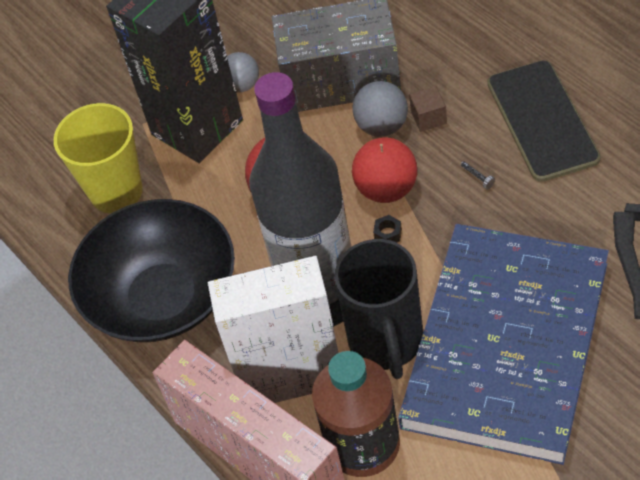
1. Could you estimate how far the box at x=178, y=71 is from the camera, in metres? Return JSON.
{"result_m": 1.28}
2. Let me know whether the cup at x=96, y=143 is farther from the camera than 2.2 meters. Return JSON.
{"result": false}
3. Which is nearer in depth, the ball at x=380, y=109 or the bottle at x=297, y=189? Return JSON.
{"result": "bottle"}
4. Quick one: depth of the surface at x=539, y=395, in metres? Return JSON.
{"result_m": 1.16}
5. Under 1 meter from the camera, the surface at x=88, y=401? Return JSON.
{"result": false}
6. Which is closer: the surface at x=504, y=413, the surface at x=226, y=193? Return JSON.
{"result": "surface at x=504, y=413"}
